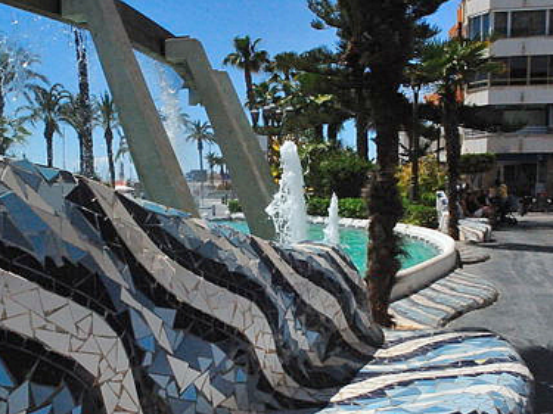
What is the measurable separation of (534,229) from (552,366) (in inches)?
812

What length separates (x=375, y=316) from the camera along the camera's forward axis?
678 cm

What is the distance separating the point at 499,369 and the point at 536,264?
34.1 ft

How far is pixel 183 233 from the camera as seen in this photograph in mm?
2918

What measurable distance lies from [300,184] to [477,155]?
23953 mm

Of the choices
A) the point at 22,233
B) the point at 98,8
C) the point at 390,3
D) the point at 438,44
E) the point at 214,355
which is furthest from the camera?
the point at 438,44

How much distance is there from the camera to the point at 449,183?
18122mm

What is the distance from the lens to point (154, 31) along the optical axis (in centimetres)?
1391

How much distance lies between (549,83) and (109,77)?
128ft

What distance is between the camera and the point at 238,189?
48.5 feet

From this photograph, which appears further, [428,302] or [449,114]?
[449,114]

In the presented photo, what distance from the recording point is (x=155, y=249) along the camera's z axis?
268 centimetres

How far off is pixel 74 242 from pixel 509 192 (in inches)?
1770

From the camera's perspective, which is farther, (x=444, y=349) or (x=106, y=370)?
(x=444, y=349)

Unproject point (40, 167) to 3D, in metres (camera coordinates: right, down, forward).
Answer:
(-0.74, -0.12, 2.27)

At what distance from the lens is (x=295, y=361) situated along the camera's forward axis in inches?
134

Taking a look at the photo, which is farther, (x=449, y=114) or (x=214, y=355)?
(x=449, y=114)

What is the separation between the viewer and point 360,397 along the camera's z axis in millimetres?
3240

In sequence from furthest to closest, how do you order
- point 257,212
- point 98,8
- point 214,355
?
1. point 257,212
2. point 98,8
3. point 214,355

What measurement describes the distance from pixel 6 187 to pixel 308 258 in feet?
7.39

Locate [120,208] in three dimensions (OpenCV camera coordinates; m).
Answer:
(-0.55, 0.01, 2.57)

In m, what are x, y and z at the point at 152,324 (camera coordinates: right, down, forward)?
(-0.43, 0.41, 2.50)

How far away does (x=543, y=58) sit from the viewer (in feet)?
148
